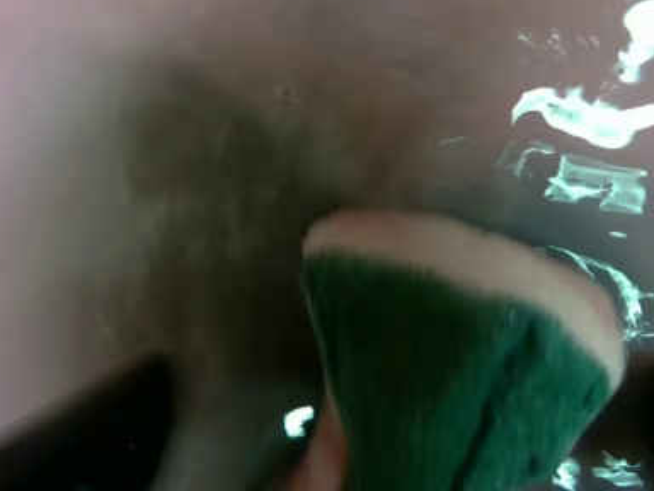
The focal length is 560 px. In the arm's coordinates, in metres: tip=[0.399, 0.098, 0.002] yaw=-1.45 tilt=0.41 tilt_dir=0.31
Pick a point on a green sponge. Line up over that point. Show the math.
Green sponge: at (470, 391)
Spot straight below the gripper: (403, 381)
Gap right in the image: about 0.011 m
Gap up in the image: about 0.007 m
Image right, in the arm's axes = (cos(yaw), sin(yaw)) = (cos(-1.45), sin(-1.45)) = (0.121, -0.993)
Image up, in the arm's axes = (-sin(yaw), cos(yaw)) = (0.993, 0.121)
Move = gap right * image right + gap up * image up = 0.011 * (0.121, -0.993) + 0.007 * (0.993, 0.121) = (0.008, -0.010) m
Target = tip + move = (0.399, 0.098) + (0.008, -0.010) = (0.407, 0.088) m
Distance to move = sqrt(0.008^2 + (-0.010)^2) = 0.013 m
Lined up before moving (within 0.02 m)? 0.013 < 0.02, so yes
